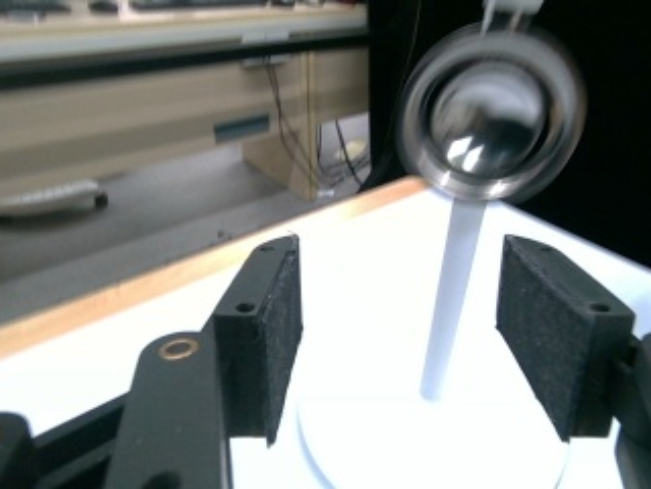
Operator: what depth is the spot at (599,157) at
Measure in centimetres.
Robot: 110
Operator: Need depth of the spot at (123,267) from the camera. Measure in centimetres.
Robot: 157
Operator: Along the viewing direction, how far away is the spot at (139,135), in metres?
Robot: 1.41
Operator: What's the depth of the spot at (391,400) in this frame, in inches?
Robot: 14
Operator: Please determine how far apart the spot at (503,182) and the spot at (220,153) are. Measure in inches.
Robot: 89
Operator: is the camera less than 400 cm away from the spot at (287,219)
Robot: Yep.
